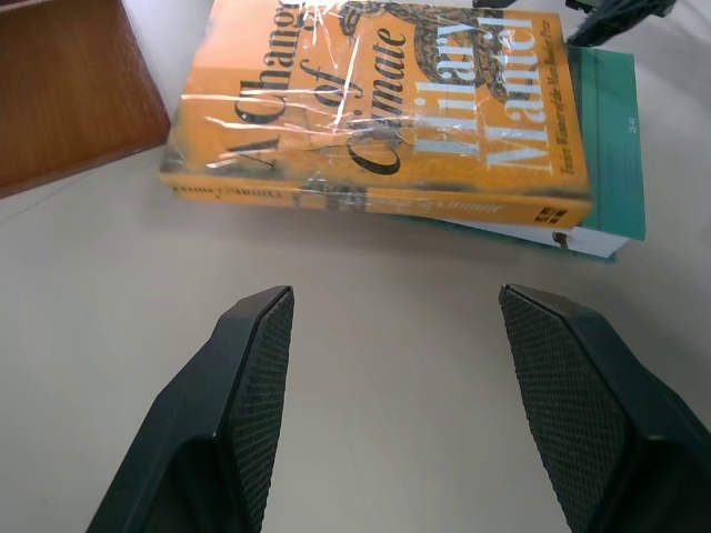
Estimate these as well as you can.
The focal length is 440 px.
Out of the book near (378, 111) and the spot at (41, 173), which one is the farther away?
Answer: The spot at (41, 173)
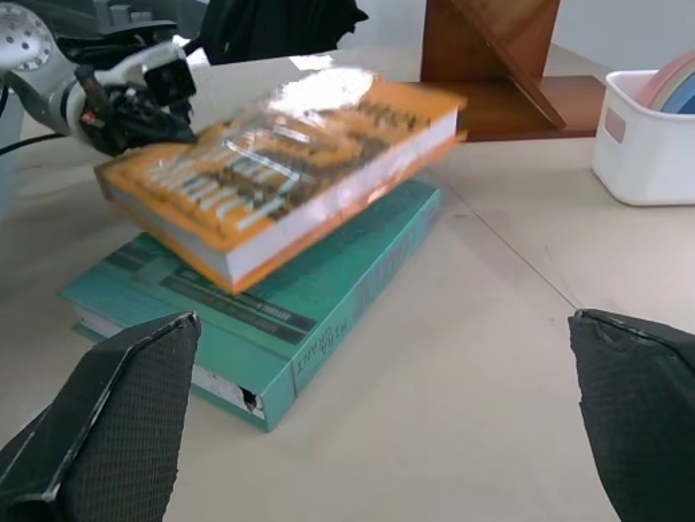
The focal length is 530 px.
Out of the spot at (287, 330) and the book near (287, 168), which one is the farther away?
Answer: The book near (287, 168)
